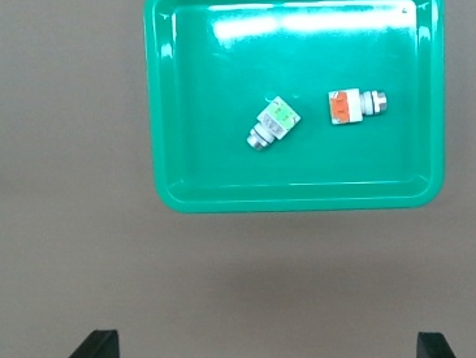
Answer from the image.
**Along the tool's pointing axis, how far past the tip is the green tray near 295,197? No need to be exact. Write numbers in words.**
four hundred eighteen millimetres

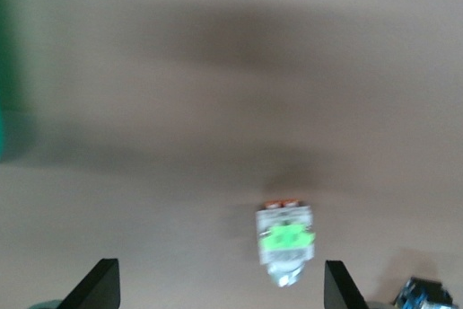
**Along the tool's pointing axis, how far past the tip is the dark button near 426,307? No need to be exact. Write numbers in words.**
one hundred twenty-four millimetres

